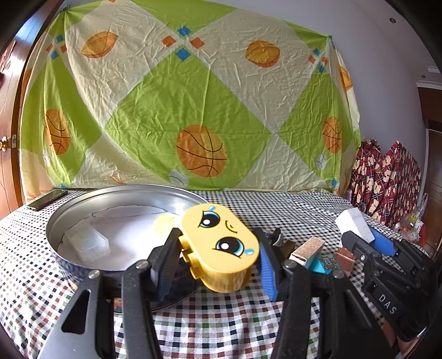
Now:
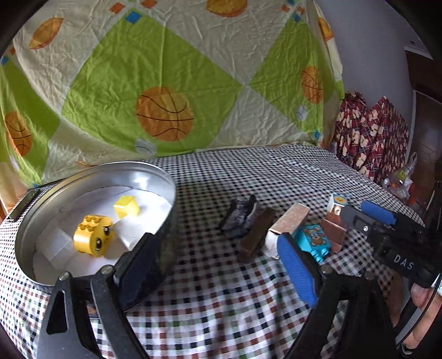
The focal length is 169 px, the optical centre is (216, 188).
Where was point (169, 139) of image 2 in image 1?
[202, 175]
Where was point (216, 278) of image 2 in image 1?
[243, 291]
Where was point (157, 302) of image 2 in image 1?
[188, 306]
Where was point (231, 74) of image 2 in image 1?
[262, 123]
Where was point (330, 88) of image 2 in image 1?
[348, 137]
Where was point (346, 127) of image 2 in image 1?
[361, 175]
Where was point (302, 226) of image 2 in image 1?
[317, 254]
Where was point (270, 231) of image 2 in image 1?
[292, 255]
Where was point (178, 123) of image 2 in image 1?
[213, 161]
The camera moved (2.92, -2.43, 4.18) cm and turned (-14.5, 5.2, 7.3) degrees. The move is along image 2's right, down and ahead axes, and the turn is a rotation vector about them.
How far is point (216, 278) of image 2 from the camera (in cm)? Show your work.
Same point in image 1: (243, 291)
Lens distortion: too large to triangulate
Depth by eye ≈ 16.9 cm
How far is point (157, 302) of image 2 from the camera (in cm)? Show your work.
Same point in image 1: (188, 306)
Lens distortion: too large to triangulate
Depth by eye ≈ 13.8 cm
